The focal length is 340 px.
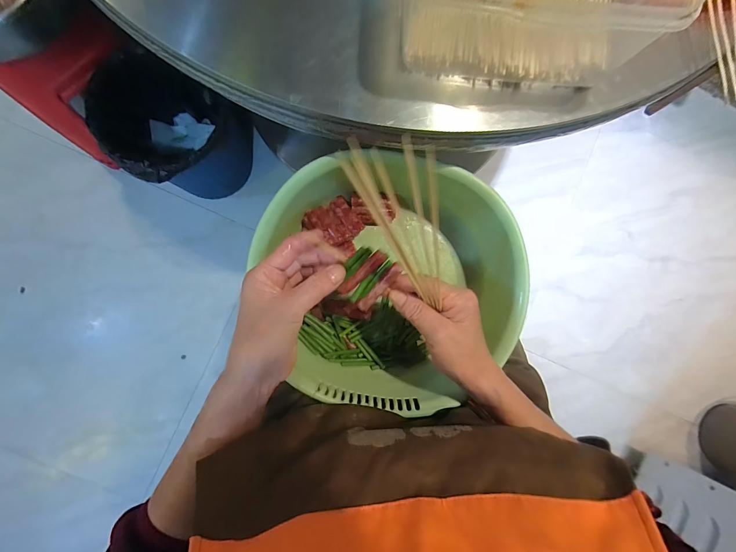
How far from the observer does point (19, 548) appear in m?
0.89

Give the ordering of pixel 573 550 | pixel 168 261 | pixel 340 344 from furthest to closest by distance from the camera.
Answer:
pixel 168 261 > pixel 340 344 > pixel 573 550

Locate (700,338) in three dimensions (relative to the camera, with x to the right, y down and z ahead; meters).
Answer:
(1.007, 0.191, 1.019)

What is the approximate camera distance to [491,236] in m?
0.38

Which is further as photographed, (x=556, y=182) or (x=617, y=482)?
(x=556, y=182)

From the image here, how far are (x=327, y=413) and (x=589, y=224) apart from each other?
1060 mm

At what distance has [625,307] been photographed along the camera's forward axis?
1.02 m

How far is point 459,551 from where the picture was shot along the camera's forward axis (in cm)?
18.1

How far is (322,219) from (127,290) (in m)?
0.86

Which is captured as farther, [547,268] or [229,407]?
[547,268]

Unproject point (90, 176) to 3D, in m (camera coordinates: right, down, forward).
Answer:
(-0.772, -0.276, 0.936)

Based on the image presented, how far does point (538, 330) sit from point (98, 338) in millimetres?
1279

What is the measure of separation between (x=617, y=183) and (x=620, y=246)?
197 mm

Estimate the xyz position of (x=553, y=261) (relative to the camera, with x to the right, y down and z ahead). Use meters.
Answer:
(0.562, -0.043, 1.023)

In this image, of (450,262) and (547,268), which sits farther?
(547,268)

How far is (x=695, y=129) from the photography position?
1.05 m

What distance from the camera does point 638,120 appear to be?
1.07 metres

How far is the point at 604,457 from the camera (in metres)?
0.24

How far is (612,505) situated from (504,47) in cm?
34.4

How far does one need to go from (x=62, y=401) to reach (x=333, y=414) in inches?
41.95

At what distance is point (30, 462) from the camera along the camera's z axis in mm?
927

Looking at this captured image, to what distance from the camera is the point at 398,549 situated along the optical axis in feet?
0.60

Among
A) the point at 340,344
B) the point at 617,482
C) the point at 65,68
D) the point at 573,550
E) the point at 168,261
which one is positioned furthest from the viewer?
the point at 168,261
